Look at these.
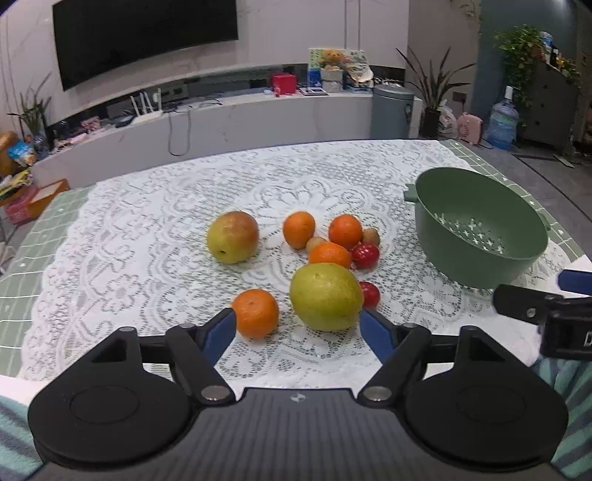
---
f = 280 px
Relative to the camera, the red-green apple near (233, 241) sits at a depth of 30 cm.
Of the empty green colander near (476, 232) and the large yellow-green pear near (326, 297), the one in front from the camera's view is the large yellow-green pear.
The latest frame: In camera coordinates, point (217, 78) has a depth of 152 cm.
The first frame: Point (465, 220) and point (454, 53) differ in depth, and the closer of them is point (465, 220).
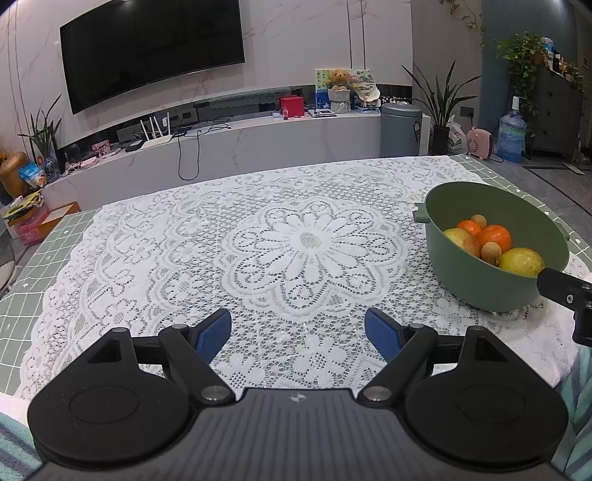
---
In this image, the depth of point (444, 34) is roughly 143 cm.
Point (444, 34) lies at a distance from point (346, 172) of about 202 cm.
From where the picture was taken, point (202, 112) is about 162 cm away.
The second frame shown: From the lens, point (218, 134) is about 146 cm away.
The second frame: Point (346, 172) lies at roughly 57 cm from the camera.
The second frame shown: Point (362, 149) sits 167 cm from the camera.
